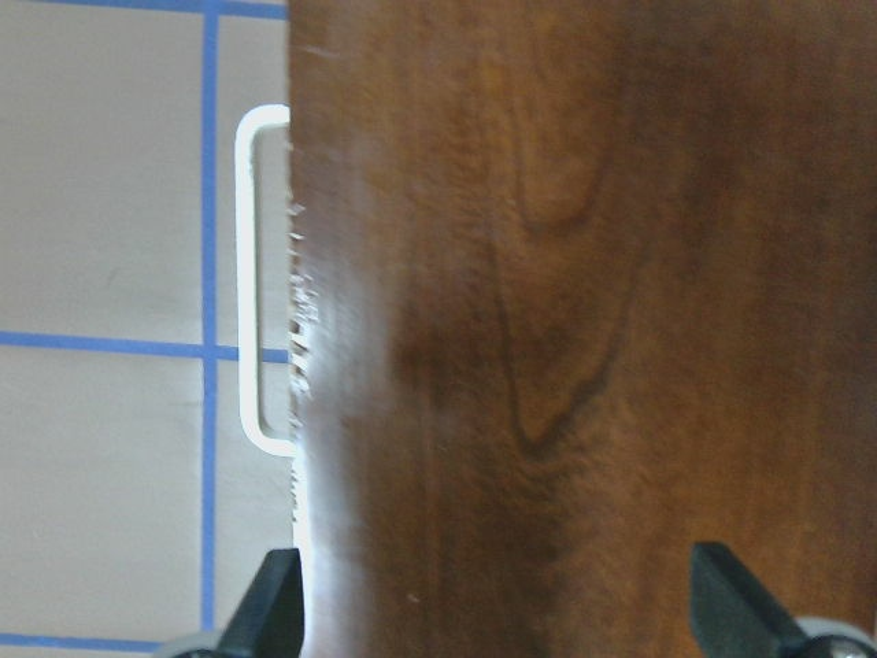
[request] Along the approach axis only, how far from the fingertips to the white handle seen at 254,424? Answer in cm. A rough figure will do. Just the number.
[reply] 31
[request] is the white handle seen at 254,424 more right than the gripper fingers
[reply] no
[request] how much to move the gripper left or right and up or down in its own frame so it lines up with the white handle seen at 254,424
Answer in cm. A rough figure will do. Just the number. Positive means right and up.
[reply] -16, -5
